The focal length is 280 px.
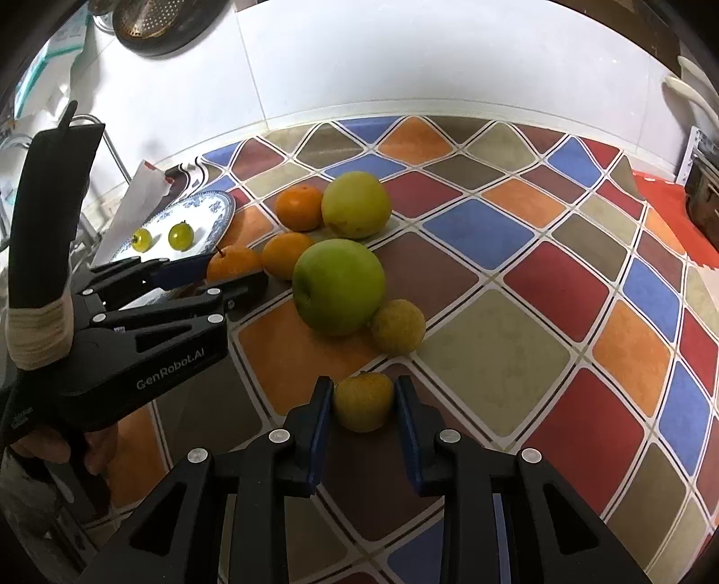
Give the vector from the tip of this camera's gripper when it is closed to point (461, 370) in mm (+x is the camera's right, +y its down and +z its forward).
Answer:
(49, -5, 4)

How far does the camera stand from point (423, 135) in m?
0.279

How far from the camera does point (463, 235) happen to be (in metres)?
0.192

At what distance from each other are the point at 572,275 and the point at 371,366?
15.7 centimetres

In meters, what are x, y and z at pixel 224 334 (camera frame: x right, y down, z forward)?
(-0.056, 0.010, 0.102)

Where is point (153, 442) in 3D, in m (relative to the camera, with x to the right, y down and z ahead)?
(-0.133, 0.085, 0.123)

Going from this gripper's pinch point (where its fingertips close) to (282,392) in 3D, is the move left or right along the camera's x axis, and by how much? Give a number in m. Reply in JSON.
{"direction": "left", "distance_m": 0.044}

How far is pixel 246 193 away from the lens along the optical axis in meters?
0.288

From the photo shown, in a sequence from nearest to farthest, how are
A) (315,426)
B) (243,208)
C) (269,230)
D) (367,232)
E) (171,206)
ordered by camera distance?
(315,426) < (367,232) < (269,230) < (243,208) < (171,206)

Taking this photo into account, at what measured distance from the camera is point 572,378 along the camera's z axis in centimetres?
11.7

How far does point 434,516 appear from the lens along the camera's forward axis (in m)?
0.092

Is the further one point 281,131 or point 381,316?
point 281,131

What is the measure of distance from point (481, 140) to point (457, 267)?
214 mm

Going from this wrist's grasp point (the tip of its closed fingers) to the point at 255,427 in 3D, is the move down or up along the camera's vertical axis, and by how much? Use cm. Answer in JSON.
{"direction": "down", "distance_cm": 2.5}

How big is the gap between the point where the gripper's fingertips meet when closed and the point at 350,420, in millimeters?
26

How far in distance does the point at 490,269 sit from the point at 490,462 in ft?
0.442

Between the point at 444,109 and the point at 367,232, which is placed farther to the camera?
the point at 444,109

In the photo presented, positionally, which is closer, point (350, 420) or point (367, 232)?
point (350, 420)

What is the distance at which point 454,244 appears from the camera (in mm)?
187

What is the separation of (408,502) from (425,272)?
134mm

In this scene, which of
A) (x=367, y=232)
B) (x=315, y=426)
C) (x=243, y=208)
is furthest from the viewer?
(x=243, y=208)

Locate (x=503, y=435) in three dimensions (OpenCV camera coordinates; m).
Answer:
(0.066, 0.060, 0.109)

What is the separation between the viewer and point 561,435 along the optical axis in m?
0.101

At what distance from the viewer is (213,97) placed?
0.269 meters

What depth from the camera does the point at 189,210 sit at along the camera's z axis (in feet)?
0.919

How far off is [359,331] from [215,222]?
198 mm

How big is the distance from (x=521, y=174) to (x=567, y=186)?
0.060 meters
